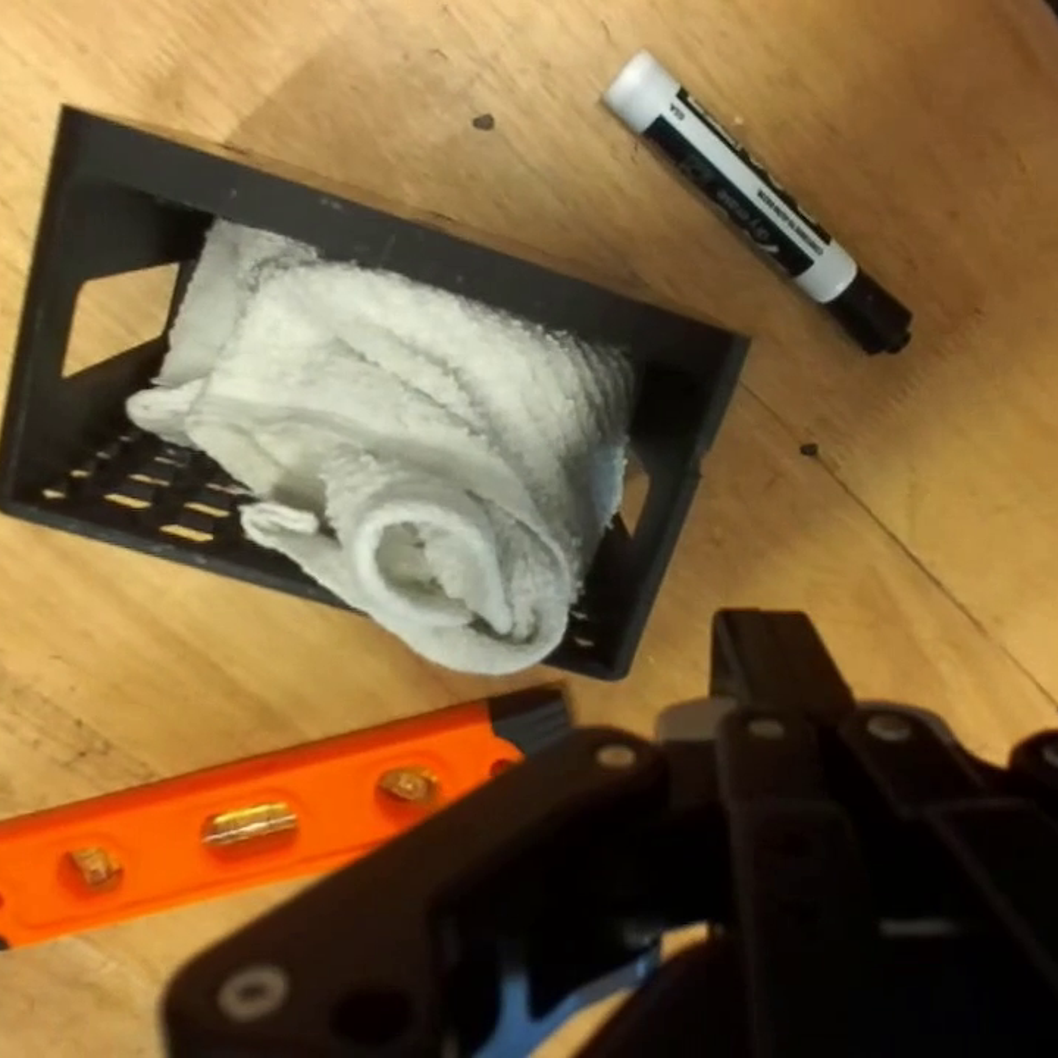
How far off is the black-and-white marker at <742, 199> from the black holder at <448, 265>?
Answer: About 0.144 m
Quick one: the black-and-white marker at <742, 199> or the orange level at <213, 829>, which is farther out from the camera?
Answer: The orange level
How much jaw opening does the white towel at <419, 397> require?
Answer: About 0.062 m
